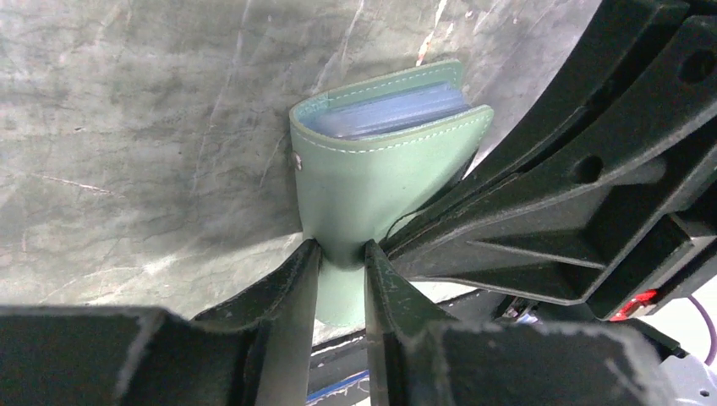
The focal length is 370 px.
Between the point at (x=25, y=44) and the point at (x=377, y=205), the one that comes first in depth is the point at (x=25, y=44).
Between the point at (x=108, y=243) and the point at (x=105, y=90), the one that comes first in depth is the point at (x=105, y=90).
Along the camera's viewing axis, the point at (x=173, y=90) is 10 cm out.
